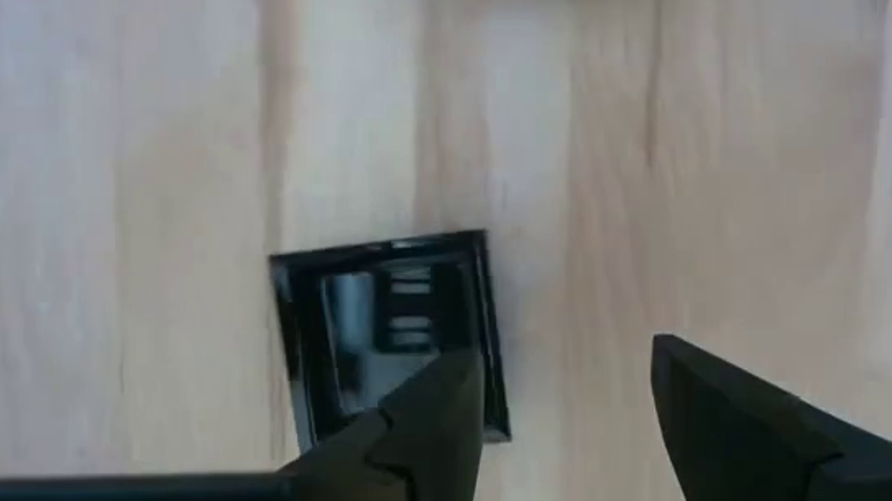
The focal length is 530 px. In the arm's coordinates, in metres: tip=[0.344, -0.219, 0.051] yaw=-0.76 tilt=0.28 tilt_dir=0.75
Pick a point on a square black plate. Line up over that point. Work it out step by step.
Square black plate: at (393, 342)
Spot straight below the gripper: (544, 311)
Error right in the picture ≈ -0.046 m
Error up in the picture ≈ -0.009 m
Picture right, in the arm's axes = (cos(yaw), sin(yaw)) = (cos(-0.76), sin(-0.76)) = (0.725, -0.689)
Picture up, in the arm's axes = (-sin(yaw), cos(yaw)) = (0.689, 0.725)
Move = error right * picture right + error up * picture up = -0.046 * (0.725, -0.689) + (-0.009) * (0.689, 0.725) = (-0.040, 0.025) m
Goal = tip + move = (0.344, -0.219) + (-0.040, 0.025) = (0.304, -0.194) m
Distance to move = sqrt((-0.040)^2 + 0.025^2) = 0.047 m
Lined up before moving (within 0.02 m)? 0.047 >= 0.02, so no
